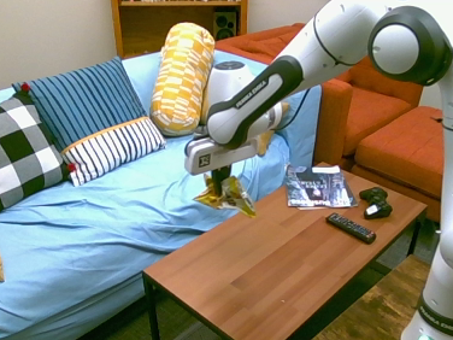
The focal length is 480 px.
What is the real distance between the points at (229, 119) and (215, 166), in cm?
23.4
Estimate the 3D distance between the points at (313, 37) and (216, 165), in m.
0.423
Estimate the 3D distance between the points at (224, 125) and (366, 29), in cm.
31.6
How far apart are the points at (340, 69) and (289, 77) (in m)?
0.091
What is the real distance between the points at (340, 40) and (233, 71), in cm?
28.0
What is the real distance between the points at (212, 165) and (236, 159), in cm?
7.1
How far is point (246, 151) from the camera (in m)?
1.183
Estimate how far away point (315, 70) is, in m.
0.831
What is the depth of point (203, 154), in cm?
110.8
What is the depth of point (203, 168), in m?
1.128
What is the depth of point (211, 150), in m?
1.112
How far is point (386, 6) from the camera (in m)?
0.740
